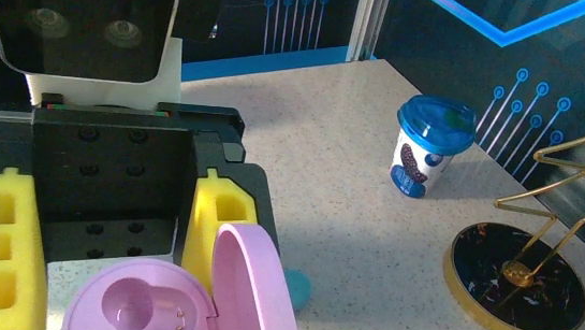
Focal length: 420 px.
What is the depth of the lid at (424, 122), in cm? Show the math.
True size ≈ 9.5 cm
Edges: (397, 116), (474, 133)
Size in pixels = sqrt((474 - 397)^2 + (133 - 116)^2) = 79 px
Depth = focal length * true size / size in pixels = 420 * 9.5 / 79 = 50.5 cm
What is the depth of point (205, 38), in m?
0.133
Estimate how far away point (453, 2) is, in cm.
66.0
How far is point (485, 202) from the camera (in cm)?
58.0
